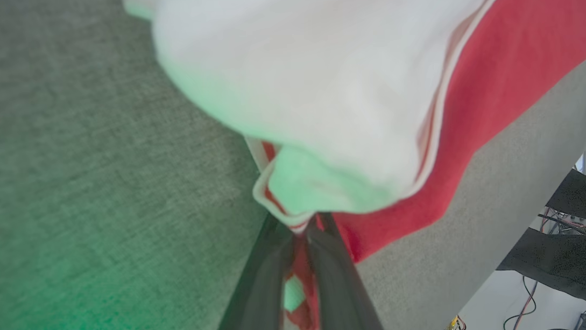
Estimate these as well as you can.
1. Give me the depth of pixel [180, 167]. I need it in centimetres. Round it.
~7 cm
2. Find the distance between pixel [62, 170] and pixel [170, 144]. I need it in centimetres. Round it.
~2 cm
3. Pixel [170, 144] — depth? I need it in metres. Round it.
~0.07 m
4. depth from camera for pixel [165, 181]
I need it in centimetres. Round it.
~7 cm
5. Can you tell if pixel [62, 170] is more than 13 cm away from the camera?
No
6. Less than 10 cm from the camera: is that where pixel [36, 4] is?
Yes
